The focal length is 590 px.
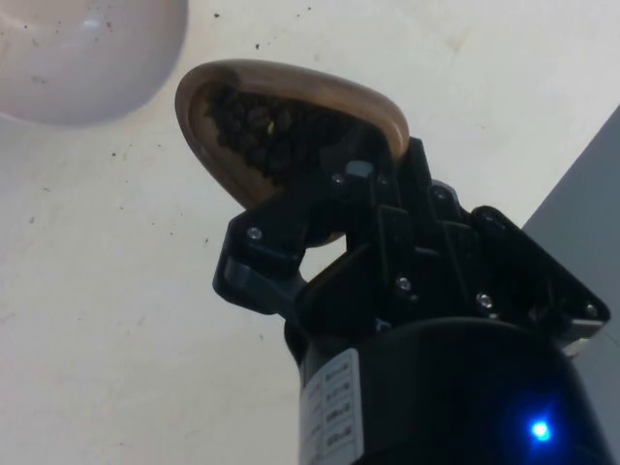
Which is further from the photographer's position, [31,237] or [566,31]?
[566,31]

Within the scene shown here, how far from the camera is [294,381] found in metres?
0.649

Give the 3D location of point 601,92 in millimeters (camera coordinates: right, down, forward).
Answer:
(296, -154, 610)

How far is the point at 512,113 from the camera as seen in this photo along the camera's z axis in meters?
0.559

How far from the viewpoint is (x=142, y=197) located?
415 millimetres

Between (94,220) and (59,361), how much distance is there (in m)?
0.134

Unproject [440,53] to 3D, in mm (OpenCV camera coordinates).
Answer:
(102, -151, 472)

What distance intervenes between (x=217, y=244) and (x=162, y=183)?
0.258 feet

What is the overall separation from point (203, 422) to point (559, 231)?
93.5 cm

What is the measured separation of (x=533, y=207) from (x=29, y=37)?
54.7cm

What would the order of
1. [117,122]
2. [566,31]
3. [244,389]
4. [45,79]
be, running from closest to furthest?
[45,79], [117,122], [566,31], [244,389]

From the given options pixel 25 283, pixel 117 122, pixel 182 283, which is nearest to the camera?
pixel 117 122

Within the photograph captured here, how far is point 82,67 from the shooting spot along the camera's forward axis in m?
0.326

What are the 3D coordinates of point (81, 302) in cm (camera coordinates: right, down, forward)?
(-17.2, 4.5, 44.4)

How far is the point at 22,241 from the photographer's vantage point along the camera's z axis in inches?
15.40

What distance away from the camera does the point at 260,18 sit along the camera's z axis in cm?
38.0

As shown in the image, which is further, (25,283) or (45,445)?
(45,445)

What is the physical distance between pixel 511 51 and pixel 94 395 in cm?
46.5

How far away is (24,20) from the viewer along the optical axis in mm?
310

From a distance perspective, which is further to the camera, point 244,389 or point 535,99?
point 244,389

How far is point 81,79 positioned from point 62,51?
18mm

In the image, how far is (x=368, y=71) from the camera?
0.447 m

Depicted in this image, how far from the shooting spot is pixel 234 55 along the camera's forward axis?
0.386m
